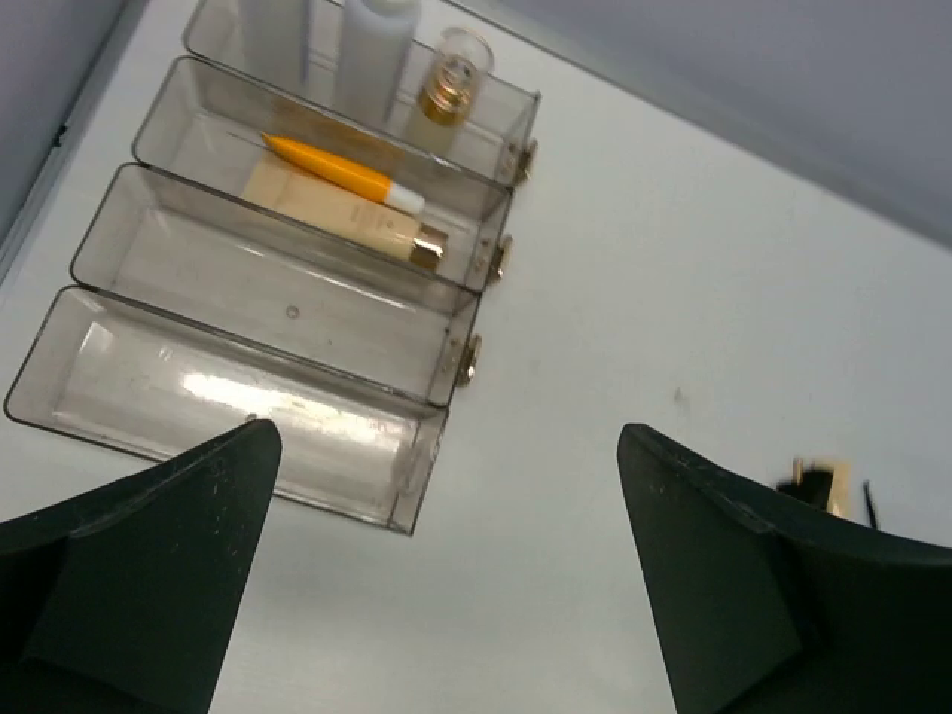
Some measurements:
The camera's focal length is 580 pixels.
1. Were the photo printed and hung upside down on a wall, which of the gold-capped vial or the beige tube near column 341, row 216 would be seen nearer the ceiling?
the beige tube
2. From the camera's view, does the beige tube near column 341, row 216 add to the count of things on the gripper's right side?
no
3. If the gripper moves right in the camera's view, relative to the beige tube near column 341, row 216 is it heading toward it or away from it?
away from it
